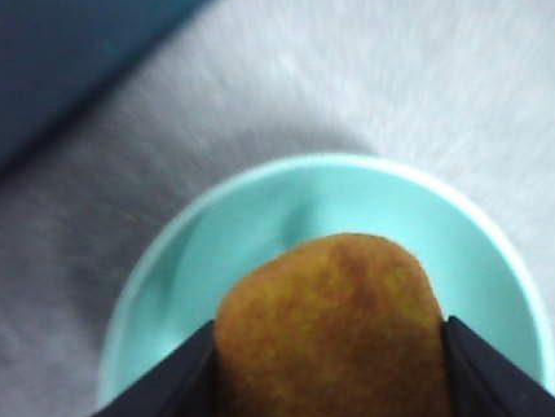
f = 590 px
I'd like to know the distance between point (496, 115) and the yellow-brown fruit seen at (334, 361). Answer in m. Roughly is fine.
Answer: About 0.17 m
Is the yellow-brown fruit seen at (334, 361) farther from the camera than point (44, 29)?
Answer: No
Please compare point (43, 102) and point (269, 363) and say which is nearer to the camera.
Answer: Point (269, 363)
How far off is point (509, 114) from point (43, 102) in m? Roughly is fine.
Answer: About 0.18 m
Camera-to-point (496, 115) range in m? Roughly is fine.
Answer: About 0.23 m
